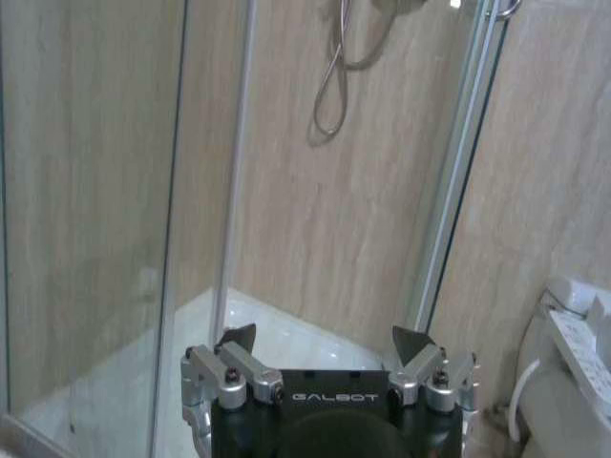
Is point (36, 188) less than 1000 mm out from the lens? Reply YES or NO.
YES
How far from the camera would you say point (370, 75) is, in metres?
1.130 m, roughly.
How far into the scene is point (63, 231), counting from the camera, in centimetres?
Approximately 58.0 cm.
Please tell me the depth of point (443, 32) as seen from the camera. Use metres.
1.058 m, roughly.
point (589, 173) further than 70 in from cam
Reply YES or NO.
NO
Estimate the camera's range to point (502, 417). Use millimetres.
About 1141 mm.
